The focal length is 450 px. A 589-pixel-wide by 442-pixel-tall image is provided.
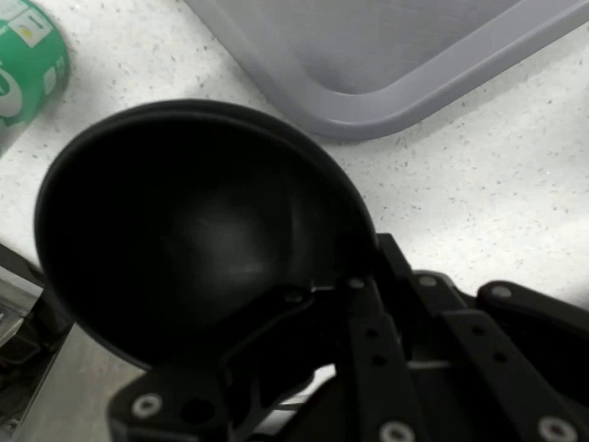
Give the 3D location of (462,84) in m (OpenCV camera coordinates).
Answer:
(0.087, -0.070, 0.232)

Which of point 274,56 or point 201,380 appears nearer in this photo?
point 201,380

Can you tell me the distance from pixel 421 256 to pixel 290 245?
0.17 metres

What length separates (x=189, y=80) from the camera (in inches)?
9.54

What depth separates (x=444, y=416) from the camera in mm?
82

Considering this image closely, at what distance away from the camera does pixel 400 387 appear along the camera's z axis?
8.1 cm

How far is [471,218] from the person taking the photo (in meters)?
0.32

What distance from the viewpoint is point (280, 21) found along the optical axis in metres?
0.22

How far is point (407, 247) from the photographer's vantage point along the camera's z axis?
1.100 ft

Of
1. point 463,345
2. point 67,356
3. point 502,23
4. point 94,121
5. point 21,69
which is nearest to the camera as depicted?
point 463,345

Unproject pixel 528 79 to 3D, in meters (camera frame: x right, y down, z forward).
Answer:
(0.129, -0.078, 0.250)

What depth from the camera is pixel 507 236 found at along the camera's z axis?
331 mm

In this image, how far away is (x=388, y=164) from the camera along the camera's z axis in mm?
285

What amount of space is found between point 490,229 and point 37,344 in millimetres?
346

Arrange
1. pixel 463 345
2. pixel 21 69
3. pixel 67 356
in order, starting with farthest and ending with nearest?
pixel 67 356
pixel 21 69
pixel 463 345

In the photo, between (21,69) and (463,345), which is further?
(21,69)

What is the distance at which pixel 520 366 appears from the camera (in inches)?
3.33

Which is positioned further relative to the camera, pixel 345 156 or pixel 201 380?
pixel 345 156

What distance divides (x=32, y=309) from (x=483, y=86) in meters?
0.33

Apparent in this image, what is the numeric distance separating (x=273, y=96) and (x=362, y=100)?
0.169 ft

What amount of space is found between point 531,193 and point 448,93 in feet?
0.38

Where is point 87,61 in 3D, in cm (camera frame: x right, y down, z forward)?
(-10.9, -8.4, 23.3)

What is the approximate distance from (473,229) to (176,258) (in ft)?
0.72
